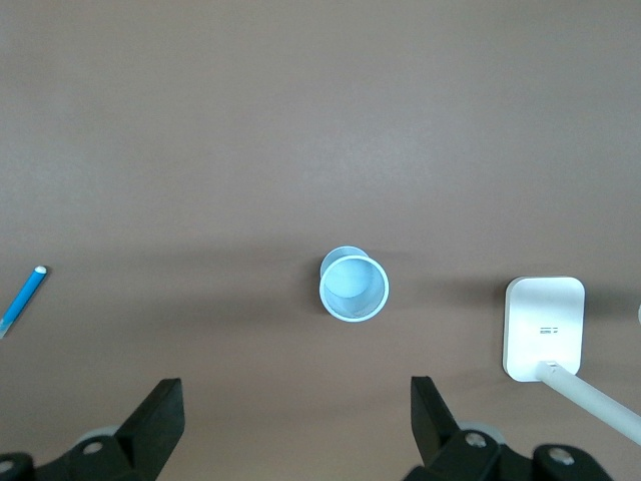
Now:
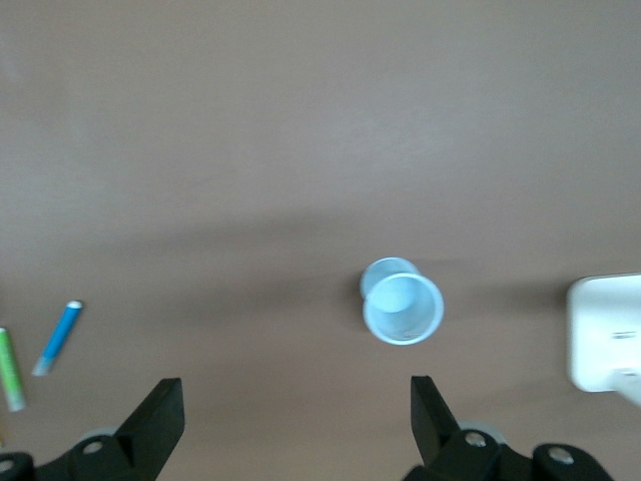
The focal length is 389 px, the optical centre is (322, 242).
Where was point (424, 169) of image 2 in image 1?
[383, 168]
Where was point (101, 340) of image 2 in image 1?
[64, 306]
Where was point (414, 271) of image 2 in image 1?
[367, 255]
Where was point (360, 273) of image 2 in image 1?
[319, 258]
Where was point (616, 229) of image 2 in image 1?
[547, 236]
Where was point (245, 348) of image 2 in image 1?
[206, 323]
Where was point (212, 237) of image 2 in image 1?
[183, 215]
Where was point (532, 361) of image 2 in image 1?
[470, 351]
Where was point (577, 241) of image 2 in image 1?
[514, 243]
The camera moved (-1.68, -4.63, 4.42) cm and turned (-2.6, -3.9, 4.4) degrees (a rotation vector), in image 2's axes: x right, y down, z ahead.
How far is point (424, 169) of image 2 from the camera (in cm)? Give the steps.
Same point in image 1: (383, 168)
Lens distortion: small
Without the rotation = (383, 168) rotated by (2.6, 3.9, -4.4) degrees = (404, 143)
Disparity in y = 143 - 169 = -26 px
Pixels from centre = 143 - 242 = -99 px
Depth = (focal length * move down - pixels from centre * move ahead) / disparity = (389 * (-4.63) - (-99) * 4.42) / (-26) = (-1801.07 - (-437.58)) / (-26) = -1363.49 / (-26) = 52.4 cm
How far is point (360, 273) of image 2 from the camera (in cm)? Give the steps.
Same point in image 1: (319, 258)
Lens distortion: small
Without the rotation = (319, 258) rotated by (2.6, 3.9, -4.4) degrees = (346, 240)
Disparity in y = 240 - 273 = -33 px
Pixels from centre = 240 - 242 = -2 px
Depth = (focal length * move down - pixels from centre * move ahead) / disparity = (389 * (-4.63) - (-2) * 4.42) / (-33) = (-1801.07 - (-8.84)) / (-33) = -1792.23 / (-33) = 54.3 cm
